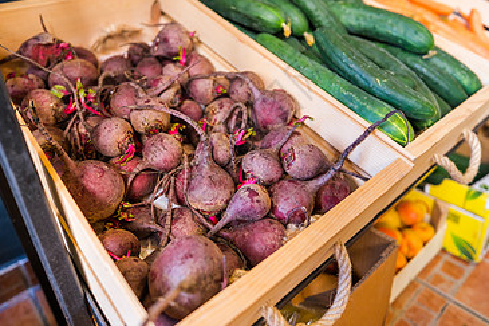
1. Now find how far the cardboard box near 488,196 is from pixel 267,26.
~54.4 centimetres
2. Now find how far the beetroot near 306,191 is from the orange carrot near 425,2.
~72.4 centimetres
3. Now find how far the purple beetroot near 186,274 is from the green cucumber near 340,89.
~37.8 centimetres
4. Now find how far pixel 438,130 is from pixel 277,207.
~27.6 centimetres
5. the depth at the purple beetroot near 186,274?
That's 52.6 centimetres.
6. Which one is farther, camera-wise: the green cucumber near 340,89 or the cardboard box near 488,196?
It's the cardboard box.
